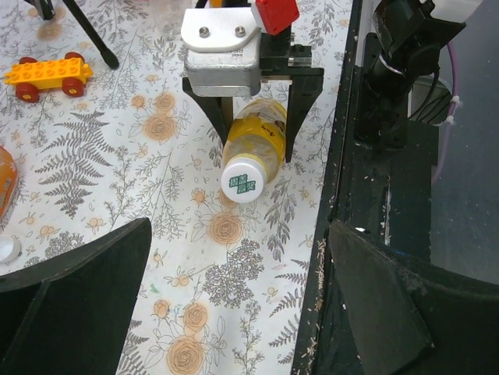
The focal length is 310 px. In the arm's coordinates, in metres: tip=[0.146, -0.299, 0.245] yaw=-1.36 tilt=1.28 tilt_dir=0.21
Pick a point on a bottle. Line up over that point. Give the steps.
Bottle: at (255, 146)
Spot straight below the gripper: (238, 281)
Offset right in the image ~ 0.011 m
Offset up in the image ~ 0.079 m
Image right, in the arm's axes = (cos(yaw), sin(yaw)) = (cos(-1.36), sin(-1.36)) = (0.209, -0.978)
Image up, in the arm's axes = (-sin(yaw), cos(yaw)) = (0.978, 0.209)
Move = offset right * image right + offset up * image up = 0.011 * (0.209, -0.978) + 0.079 * (0.978, 0.209) = (0.080, 0.006) m
Target = tip + move = (0.146, -0.299) + (0.080, 0.006) = (0.226, -0.293) m
Length of the move = sqrt(0.080**2 + 0.006**2) = 0.080 m
Lined up already (within 0.02 m)? 0.080 >= 0.02, so no
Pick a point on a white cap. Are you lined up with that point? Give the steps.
White cap: at (243, 175)
Spot straight below the gripper: (238, 281)
Offset right in the image ~ 0.002 m
Offset up in the image ~ 0.048 m
Image right, in the arm's axes = (cos(yaw), sin(yaw)) = (cos(-1.36), sin(-1.36)) = (0.209, -0.978)
Image up, in the arm's axes = (-sin(yaw), cos(yaw)) = (0.978, 0.209)
Move = offset right * image right + offset up * image up = 0.002 * (0.209, -0.978) + 0.048 * (0.978, 0.209) = (0.047, 0.008) m
Target = tip + move = (0.146, -0.299) + (0.047, 0.008) = (0.193, -0.291) m
Length of the move = sqrt(0.047**2 + 0.008**2) = 0.048 m
Lined up (within 0.02 m)? 0.048 >= 0.02, so no
